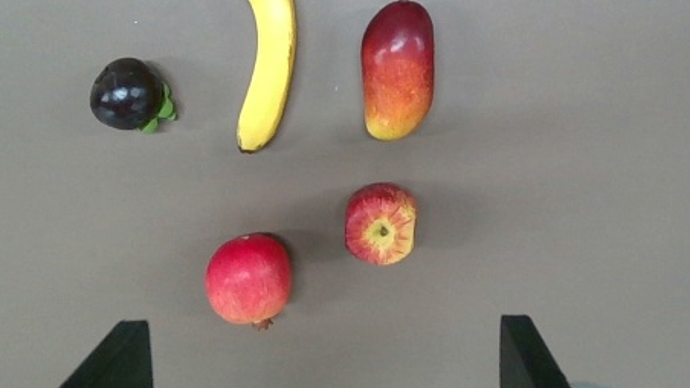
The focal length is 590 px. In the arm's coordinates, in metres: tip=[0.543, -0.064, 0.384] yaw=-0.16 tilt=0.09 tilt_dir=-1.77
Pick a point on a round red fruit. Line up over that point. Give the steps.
Round red fruit: at (249, 278)
Where the gripper would land: (357, 98)
Gap right in the image ≈ -0.095 m
Gap up in the image ≈ -0.146 m
Image right, in the arm's axes = (cos(yaw), sin(yaw)) = (cos(-0.16), sin(-0.16)) = (0.987, -0.159)
Image up, in the arm's axes = (-sin(yaw), cos(yaw)) = (0.159, 0.987)
Move = gap right × image right + gap up × image up = -0.095 × (0.987, -0.159) + (-0.146) × (0.159, 0.987) = (-0.117, -0.129) m
Target = tip + move = (0.543, -0.064) + (-0.117, -0.129) = (0.426, -0.193) m
Distance to move = √((-0.117)² + (-0.129)²) = 0.174 m
Already lined up (within 0.02 m)? 0.174 ≥ 0.02, so no
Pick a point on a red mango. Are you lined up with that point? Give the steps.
Red mango: at (399, 67)
Where the gripper would land: (357, 98)
Gap right in the image ≈ 0.036 m
Gap up in the image ≈ 0.034 m
Image right, in the arm's axes = (cos(yaw), sin(yaw)) = (cos(-0.16), sin(-0.16)) = (0.987, -0.159)
Image up, in the arm's axes = (-sin(yaw), cos(yaw)) = (0.159, 0.987)
Move = gap right × image right + gap up × image up = 0.036 × (0.987, -0.159) + 0.034 × (0.159, 0.987) = (0.041, 0.028) m
Target = tip + move = (0.543, -0.064) + (0.041, 0.028) = (0.584, -0.036) m
Distance to move = √(0.041² + 0.028²) = 0.050 m
Lined up (within 0.02 m)? 0.050 ≥ 0.02, so no
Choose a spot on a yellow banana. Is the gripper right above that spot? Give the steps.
Yellow banana: at (269, 40)
Where the gripper would land: (357, 98)
Gap right in the image ≈ -0.073 m
Gap up in the image ≈ 0.057 m
Image right, in the arm's axes = (cos(yaw), sin(yaw)) = (cos(-0.16), sin(-0.16)) = (0.987, -0.159)
Image up, in the arm's axes = (-sin(yaw), cos(yaw)) = (0.159, 0.987)
Move = gap right × image right + gap up × image up = -0.073 × (0.987, -0.159) + 0.057 × (0.159, 0.987) = (-0.063, 0.068) m
Target = tip + move = (0.543, -0.064) + (-0.063, 0.068) = (0.480, 0.004) m
Distance to move = √((-0.063)² + 0.068²) = 0.093 m
Lined up (within 0.02 m)? 0.093 ≥ 0.02, so no
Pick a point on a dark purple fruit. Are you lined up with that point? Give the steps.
Dark purple fruit: at (125, 92)
Where the gripper would land: (357, 98)
Gap right in the image ≈ -0.190 m
Gap up in the image ≈ 0.018 m
Image right, in the arm's axes = (cos(yaw), sin(yaw)) = (cos(-0.16), sin(-0.16)) = (0.987, -0.159)
Image up, in the arm's axes = (-sin(yaw), cos(yaw)) = (0.159, 0.987)
Move = gap right × image right + gap up × image up = -0.190 × (0.987, -0.159) + 0.018 × (0.159, 0.987) = (-0.185, 0.048) m
Target = tip + move = (0.543, -0.064) + (-0.185, 0.048) = (0.358, -0.016) m
Distance to move = √((-0.185)² + 0.048²) = 0.191 m
Lined up (within 0.02 m)? 0.191 ≥ 0.02, so no
